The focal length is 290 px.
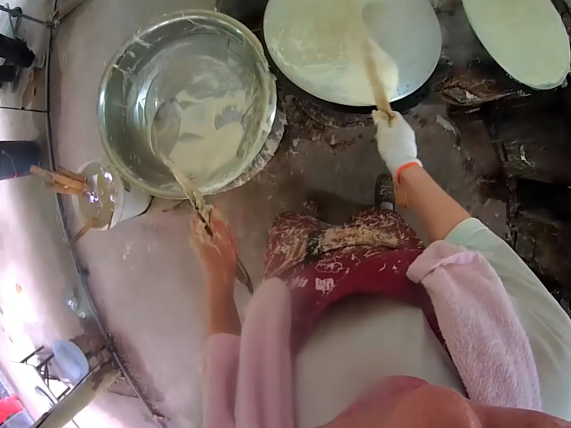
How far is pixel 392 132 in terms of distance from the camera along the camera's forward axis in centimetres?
47.0

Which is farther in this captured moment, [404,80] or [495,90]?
[495,90]

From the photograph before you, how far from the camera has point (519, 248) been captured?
3.156 feet

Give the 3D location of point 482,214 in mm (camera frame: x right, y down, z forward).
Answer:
(1063, 7, 1310)

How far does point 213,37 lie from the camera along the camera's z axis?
736mm

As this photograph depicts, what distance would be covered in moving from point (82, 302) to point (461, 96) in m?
2.564

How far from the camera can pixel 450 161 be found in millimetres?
1283

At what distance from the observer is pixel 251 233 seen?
4.702 feet

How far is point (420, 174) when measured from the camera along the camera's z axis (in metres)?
0.431

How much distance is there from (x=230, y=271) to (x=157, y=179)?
470 millimetres

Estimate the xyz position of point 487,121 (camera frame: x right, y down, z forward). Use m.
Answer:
(0.866, -0.399, 0.983)

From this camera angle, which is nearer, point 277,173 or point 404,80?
point 404,80

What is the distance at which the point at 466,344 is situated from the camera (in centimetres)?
16.3

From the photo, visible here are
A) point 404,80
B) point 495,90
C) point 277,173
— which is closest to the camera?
point 404,80

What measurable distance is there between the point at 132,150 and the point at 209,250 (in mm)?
553

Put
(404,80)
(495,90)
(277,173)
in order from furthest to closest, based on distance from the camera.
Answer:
(277,173)
(495,90)
(404,80)

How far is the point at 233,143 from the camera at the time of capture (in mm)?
839

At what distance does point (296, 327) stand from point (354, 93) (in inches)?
17.83

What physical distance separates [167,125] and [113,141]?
416mm

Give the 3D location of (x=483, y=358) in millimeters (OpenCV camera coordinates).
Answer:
(134, 101, 146)

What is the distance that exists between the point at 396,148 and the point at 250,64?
540 mm

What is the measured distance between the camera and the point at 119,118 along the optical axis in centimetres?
74.3
